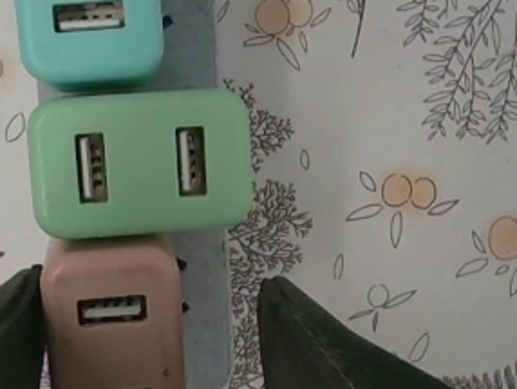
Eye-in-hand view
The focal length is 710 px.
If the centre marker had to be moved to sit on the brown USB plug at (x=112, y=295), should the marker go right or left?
left
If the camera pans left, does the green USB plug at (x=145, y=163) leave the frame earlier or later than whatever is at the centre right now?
later
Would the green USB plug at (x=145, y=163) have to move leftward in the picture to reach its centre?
no
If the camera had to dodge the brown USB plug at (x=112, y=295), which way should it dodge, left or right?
right
